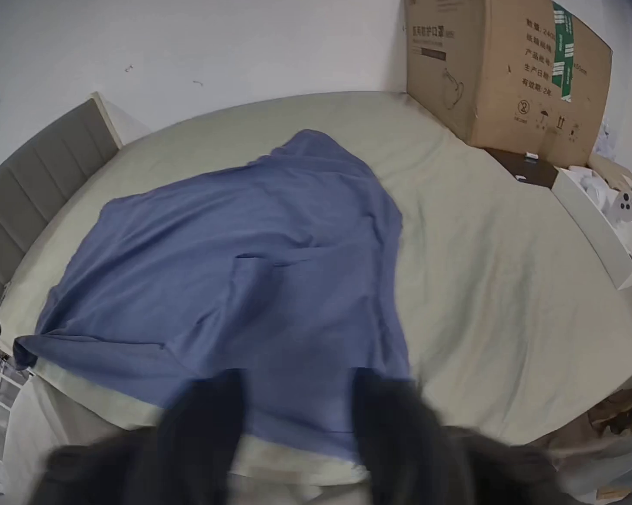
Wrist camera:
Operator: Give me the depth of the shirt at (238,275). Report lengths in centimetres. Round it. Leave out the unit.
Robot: 29
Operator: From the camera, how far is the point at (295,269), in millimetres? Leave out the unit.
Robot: 294
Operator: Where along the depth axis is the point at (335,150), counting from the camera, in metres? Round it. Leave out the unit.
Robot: 0.49
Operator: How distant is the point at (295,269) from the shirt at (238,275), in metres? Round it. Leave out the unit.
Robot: 0.07
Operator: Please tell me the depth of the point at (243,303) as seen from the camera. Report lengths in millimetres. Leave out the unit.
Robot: 261
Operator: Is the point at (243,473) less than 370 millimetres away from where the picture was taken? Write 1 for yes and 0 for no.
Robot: 1
